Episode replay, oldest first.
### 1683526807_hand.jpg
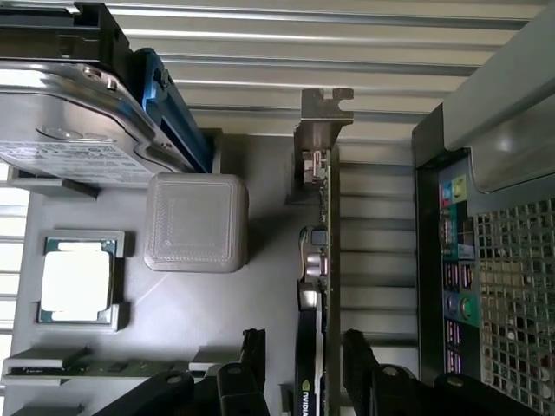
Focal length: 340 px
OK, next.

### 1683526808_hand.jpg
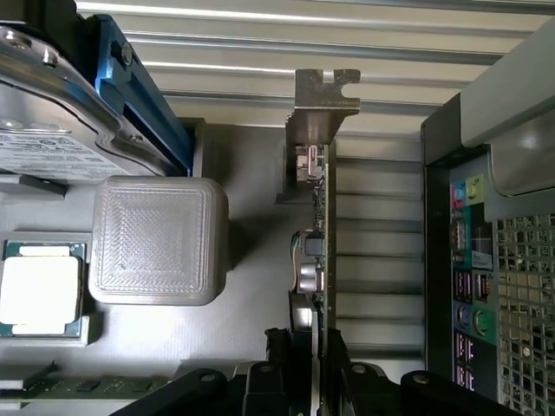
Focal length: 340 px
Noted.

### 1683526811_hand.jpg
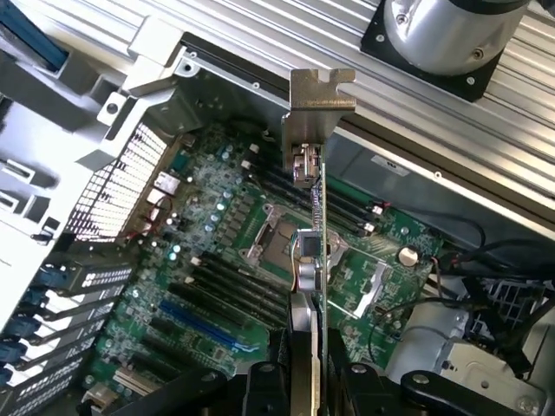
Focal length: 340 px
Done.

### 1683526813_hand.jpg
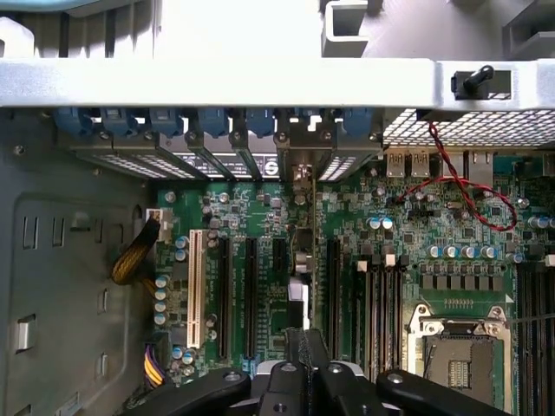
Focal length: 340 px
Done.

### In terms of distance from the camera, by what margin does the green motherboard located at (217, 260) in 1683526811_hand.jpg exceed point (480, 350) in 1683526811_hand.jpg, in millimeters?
Approximately 87 millimeters

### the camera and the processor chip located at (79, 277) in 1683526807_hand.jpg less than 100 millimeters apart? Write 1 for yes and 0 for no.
0

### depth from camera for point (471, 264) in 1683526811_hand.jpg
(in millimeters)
Approximately 367 millimeters

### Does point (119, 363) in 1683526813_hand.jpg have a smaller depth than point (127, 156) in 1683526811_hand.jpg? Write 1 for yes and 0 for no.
1

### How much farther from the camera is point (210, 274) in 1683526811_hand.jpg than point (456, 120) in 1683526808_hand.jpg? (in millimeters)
189 millimeters

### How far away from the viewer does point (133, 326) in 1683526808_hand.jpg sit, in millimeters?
Approximately 204 millimeters

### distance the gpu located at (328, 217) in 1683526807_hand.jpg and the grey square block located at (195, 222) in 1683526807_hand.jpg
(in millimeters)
Approximately 81 millimeters

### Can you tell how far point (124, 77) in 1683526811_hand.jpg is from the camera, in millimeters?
Approximately 412 millimeters

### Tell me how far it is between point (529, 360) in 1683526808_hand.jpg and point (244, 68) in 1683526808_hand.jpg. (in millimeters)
Approximately 221 millimeters

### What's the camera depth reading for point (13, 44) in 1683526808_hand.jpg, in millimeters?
Approximately 71 millimeters

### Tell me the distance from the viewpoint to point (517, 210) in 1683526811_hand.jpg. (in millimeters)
Approximately 224 millimeters

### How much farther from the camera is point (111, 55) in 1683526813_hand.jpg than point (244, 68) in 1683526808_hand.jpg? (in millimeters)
61 millimeters

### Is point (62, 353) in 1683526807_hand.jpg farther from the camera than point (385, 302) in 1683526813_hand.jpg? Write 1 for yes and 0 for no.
0

